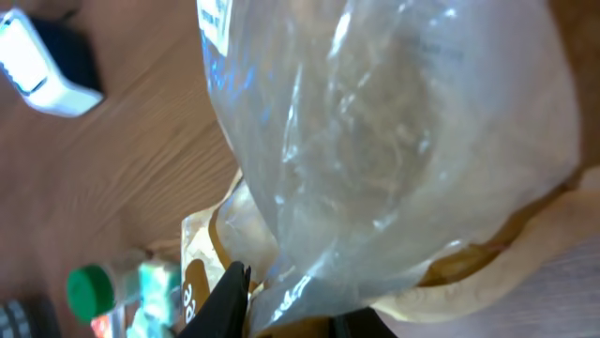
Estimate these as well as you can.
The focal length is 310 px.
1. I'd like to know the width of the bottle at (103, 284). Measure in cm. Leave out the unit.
5.8
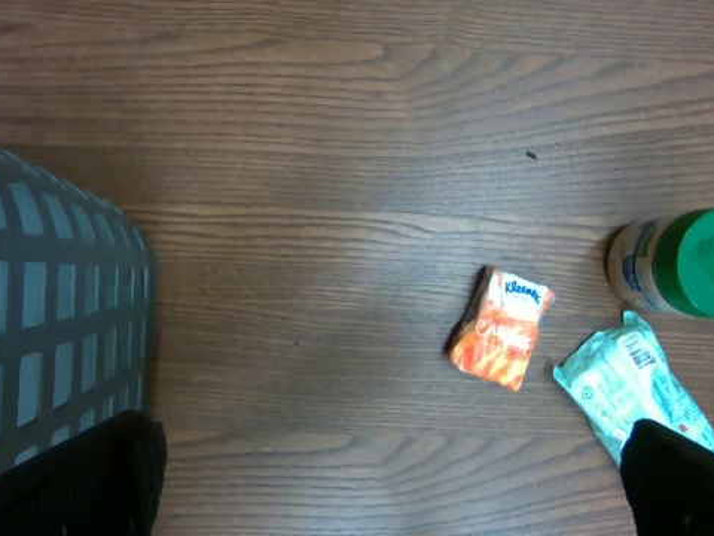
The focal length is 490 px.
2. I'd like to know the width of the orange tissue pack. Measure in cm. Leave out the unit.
5.1
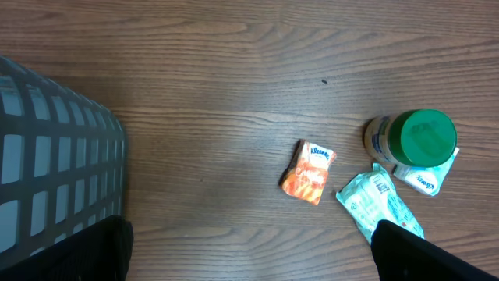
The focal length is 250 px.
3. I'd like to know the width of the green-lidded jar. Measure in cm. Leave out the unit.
6.1
